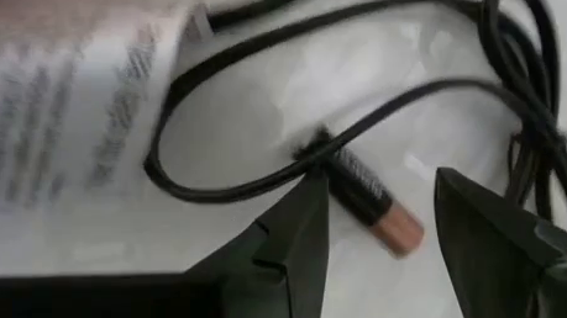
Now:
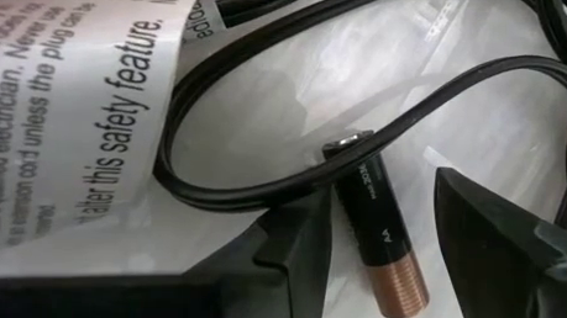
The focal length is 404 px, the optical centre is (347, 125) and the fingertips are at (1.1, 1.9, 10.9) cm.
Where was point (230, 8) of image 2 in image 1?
[219, 20]
